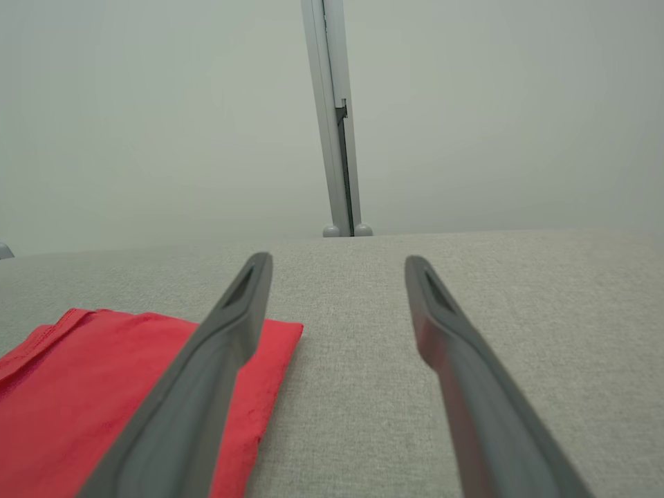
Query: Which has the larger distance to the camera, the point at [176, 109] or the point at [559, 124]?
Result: point at [176, 109]
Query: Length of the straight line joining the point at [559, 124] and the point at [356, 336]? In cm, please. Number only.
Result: 56.6
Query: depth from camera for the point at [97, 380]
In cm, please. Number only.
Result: 23.1
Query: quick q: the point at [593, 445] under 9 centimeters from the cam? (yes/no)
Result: no
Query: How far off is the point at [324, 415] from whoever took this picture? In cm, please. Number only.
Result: 21.6
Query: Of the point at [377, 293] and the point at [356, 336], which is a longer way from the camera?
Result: point at [377, 293]
